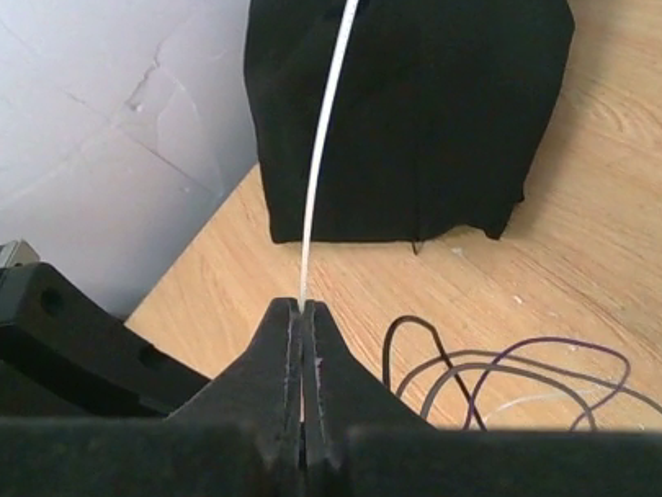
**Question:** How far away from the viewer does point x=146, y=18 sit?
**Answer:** 25 inches

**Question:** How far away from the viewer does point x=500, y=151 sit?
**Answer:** 19 inches

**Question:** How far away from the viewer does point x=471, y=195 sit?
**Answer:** 19 inches

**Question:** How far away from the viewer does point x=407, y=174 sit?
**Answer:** 21 inches

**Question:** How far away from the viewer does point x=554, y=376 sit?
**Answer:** 16 inches

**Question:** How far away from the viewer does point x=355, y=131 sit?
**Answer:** 21 inches

